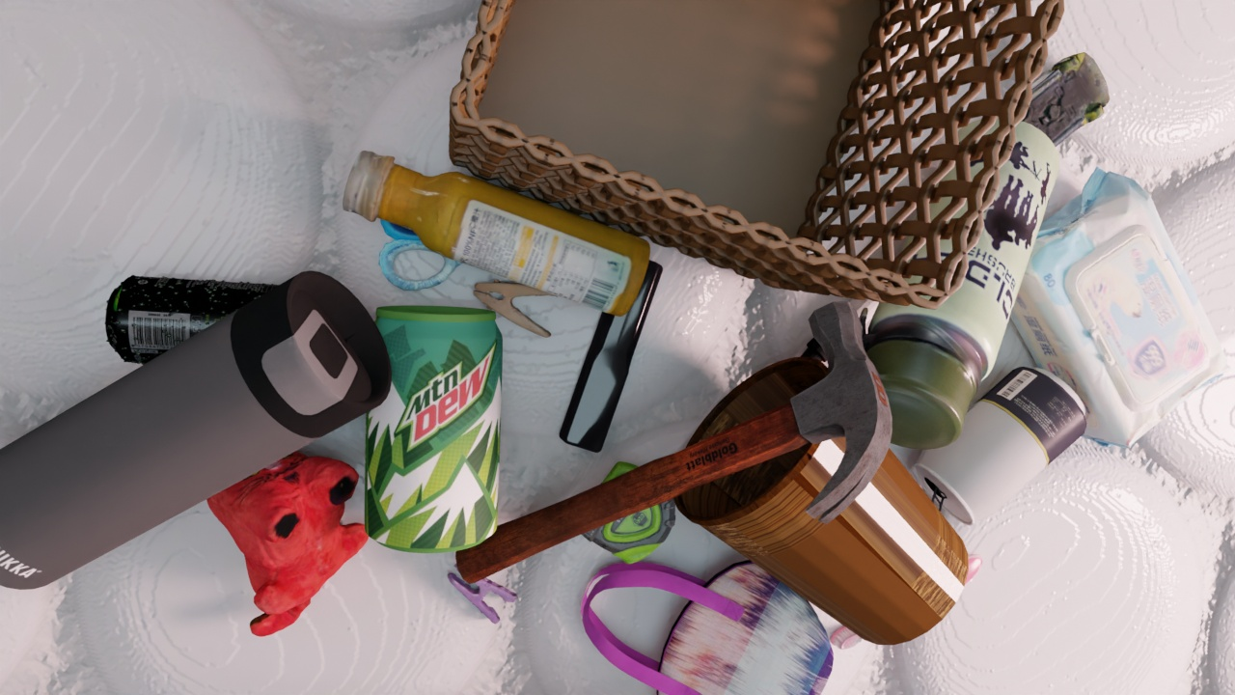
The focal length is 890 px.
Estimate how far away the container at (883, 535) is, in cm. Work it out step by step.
Edges: (723, 398), (915, 639)
True size across the line of sight ≈ 20.7 cm
Apparent size = √((915 - 723)² + (639 - 398)²) = 308 px
Depth = focal length · true size / apparent size = 890 · 20.7 / 308 = 59.8 cm
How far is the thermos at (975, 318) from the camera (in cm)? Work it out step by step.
Edges: (1044, 133), (892, 440)
True size across the line of sight ≈ 21.7 cm
Apparent size = √((1044 - 892)² + (440 - 133)²) = 343 px
Depth = focal length · true size / apparent size = 890 · 21.7 / 343 = 56.3 cm
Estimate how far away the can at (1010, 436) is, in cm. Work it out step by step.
Edges: (934, 503), (1067, 384)
True size across the line of sight ≈ 12.9 cm
Apparent size = √((1067 - 934)² + (503 - 384)²) = 178 px
Depth = focal length · true size / apparent size = 890 · 12.9 / 178 = 64.5 cm
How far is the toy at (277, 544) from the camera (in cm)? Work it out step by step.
Edges: (248, 476), (296, 620)
True size across the line of sight ≈ 9.7 cm
Apparent size = √((296 - 248)² + (620 - 476)²) = 152 px
Depth = focal length · true size / apparent size = 890 · 9.7 / 152 = 56.8 cm
